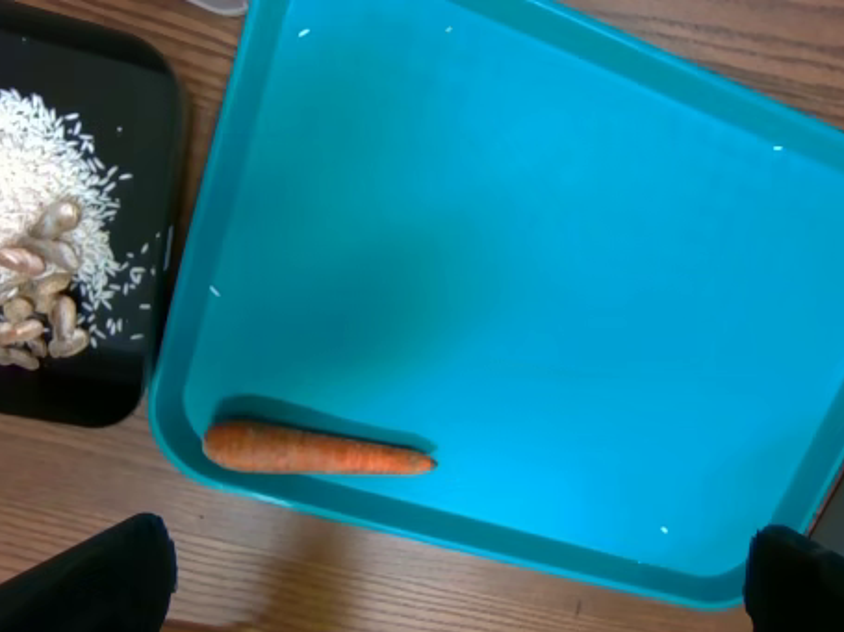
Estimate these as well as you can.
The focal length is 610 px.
Query: Advance the TCP 90mm along its approach direction: would it remain short of the carrot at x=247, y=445? Write 1 for yes and 0 for no.
Result: 1
Query: What lateral offset do the fingertips have to make up to be aligned with the carrot?
Result: 116mm left
